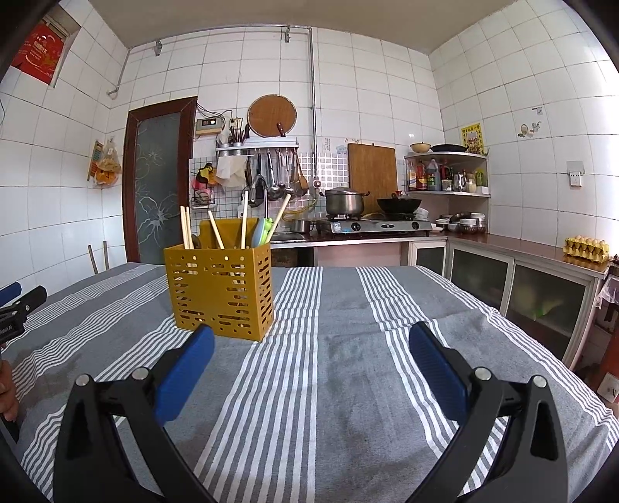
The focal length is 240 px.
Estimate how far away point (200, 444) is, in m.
0.130
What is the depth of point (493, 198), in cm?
144.8
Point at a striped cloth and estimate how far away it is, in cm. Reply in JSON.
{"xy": [323, 411], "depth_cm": 17.9}
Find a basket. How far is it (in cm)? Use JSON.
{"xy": [220, 289], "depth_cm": 30.5}
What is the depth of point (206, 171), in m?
1.368
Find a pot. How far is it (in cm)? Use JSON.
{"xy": [342, 199], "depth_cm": 139.5}
